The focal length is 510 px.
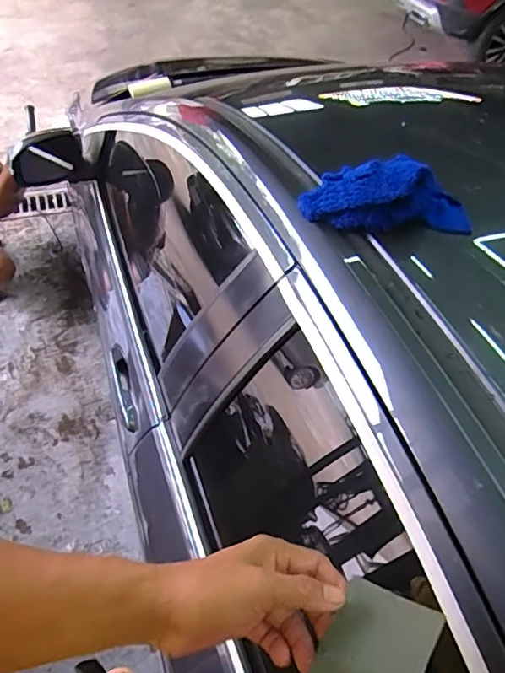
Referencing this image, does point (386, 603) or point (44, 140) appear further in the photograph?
point (44, 140)

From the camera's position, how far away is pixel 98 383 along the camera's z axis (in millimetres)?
2216

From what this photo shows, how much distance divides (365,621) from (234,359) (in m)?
0.472

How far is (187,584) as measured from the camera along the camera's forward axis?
352mm

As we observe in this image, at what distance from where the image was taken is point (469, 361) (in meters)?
0.540

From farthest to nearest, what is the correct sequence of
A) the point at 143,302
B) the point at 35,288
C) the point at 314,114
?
the point at 143,302 > the point at 35,288 > the point at 314,114

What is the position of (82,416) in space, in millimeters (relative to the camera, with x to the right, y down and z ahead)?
(-705, 331, 2120)

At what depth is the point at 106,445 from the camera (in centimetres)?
203.1

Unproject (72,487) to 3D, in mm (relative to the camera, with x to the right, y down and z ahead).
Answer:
(-677, 569, 1921)

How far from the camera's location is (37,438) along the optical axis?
2037mm

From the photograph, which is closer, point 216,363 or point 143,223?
point 216,363

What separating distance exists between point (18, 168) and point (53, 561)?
1437 millimetres

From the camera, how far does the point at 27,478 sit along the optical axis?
1.939 metres

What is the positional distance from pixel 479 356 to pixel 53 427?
6.208 feet

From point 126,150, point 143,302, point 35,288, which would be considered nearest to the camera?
point 126,150

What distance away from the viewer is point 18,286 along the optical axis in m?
2.570

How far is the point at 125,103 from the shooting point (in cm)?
152.1

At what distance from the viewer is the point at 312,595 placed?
13.90 inches

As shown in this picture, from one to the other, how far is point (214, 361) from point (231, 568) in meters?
0.479

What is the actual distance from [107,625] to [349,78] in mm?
1305

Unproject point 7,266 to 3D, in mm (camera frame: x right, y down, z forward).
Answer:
(-1133, -322, 2362)

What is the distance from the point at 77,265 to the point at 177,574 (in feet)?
8.259

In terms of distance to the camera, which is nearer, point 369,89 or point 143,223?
point 369,89
